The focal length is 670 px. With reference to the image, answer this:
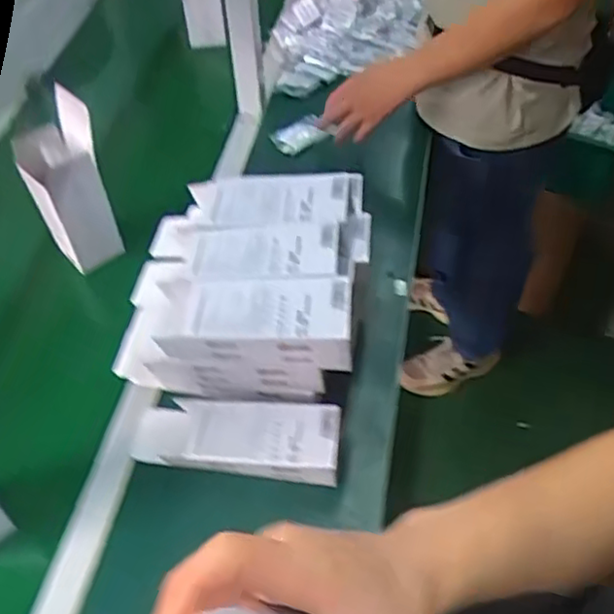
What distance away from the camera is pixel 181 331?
25.14 inches

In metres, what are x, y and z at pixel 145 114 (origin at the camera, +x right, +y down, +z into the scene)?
(-0.361, -0.430, 1.511)

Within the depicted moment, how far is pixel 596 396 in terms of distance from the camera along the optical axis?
164.2 centimetres

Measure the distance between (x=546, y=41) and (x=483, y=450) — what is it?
103.0 centimetres

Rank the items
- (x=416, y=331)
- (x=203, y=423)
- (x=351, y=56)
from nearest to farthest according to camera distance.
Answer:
(x=203, y=423) → (x=351, y=56) → (x=416, y=331)

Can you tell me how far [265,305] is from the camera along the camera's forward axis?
647 millimetres

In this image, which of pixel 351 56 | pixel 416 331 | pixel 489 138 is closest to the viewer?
pixel 489 138

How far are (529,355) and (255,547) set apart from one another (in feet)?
4.698

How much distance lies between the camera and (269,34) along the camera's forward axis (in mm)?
1200

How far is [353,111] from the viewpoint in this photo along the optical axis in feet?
3.308

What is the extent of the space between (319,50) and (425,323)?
0.825 meters

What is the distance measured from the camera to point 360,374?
2.780ft

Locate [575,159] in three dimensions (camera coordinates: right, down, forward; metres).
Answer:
(0.548, -0.300, 1.356)

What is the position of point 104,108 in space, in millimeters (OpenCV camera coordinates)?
(-459, -450, 1537)

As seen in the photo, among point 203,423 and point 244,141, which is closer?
point 203,423

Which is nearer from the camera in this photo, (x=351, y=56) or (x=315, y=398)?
(x=315, y=398)

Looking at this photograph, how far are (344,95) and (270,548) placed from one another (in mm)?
878

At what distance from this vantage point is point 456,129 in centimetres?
104.6

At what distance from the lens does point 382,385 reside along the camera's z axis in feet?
2.757

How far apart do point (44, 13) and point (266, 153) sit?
15.64 inches

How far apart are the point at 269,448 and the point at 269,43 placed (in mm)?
786

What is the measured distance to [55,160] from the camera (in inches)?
32.26

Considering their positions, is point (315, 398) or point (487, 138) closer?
point (315, 398)
